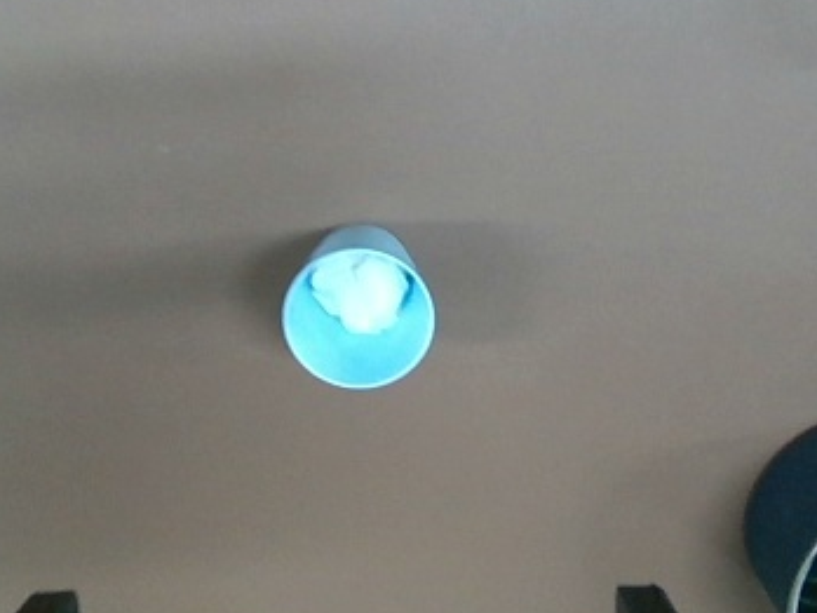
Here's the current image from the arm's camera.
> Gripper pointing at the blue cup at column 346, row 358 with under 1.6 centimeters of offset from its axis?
No
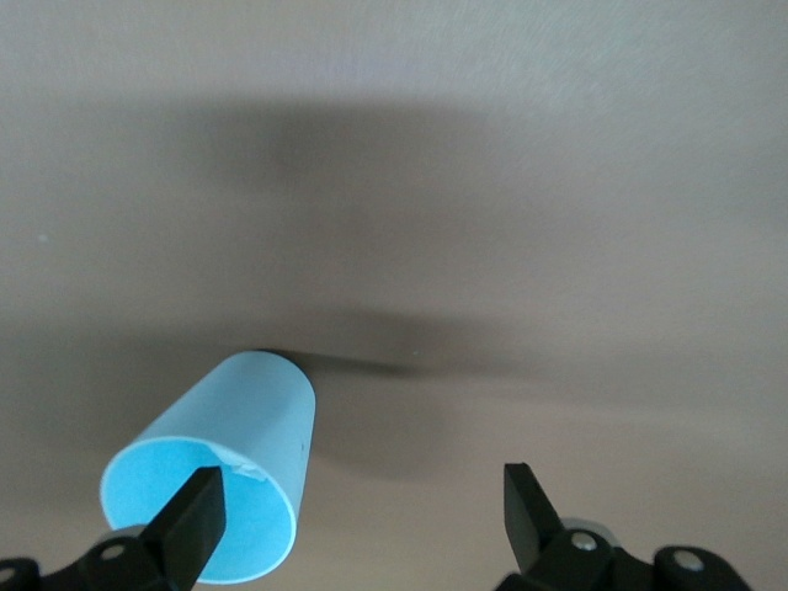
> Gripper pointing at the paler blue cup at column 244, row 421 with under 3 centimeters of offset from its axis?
No
